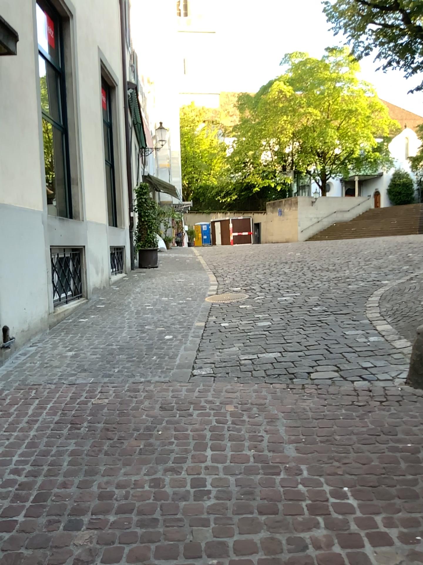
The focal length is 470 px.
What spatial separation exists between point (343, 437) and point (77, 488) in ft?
4.99

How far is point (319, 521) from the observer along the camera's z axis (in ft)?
6.68

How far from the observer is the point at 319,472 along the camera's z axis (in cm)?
240

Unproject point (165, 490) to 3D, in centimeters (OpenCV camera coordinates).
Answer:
(-22, 106, 231)

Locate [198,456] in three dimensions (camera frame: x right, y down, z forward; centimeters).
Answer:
(-7, 101, 261)

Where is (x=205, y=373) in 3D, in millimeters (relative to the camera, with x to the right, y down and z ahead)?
(-49, 838, 4055)

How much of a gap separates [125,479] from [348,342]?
9.23ft

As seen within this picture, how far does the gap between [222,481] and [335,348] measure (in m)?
2.38

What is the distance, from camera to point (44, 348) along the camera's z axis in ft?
15.2

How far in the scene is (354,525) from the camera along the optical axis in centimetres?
200

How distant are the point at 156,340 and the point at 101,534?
2943mm

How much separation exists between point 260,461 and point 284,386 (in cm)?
115

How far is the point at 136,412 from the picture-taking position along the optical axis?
323 cm

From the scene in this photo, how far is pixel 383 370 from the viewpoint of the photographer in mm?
3939

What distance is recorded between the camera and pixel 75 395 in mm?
3561

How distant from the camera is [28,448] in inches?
110

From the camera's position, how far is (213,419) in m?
3.08
